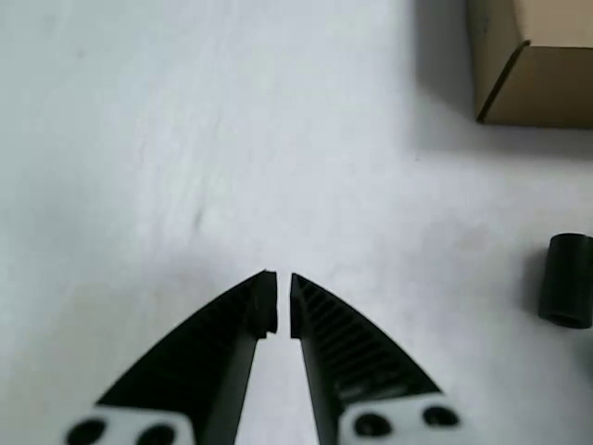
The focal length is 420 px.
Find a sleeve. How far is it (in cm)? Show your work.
Pixel: (567, 280)
Edges: (565, 233), (565, 326)
Size in pixels = 326 - 233 = 93 px
Physical size ≈ 3.6 cm
Distance from the camera = focal length * physical size / size in pixels = 420 * 3.6 / 93 = 16.3 cm
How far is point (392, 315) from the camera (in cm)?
17.1
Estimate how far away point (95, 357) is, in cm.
17.2
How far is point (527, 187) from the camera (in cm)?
19.2
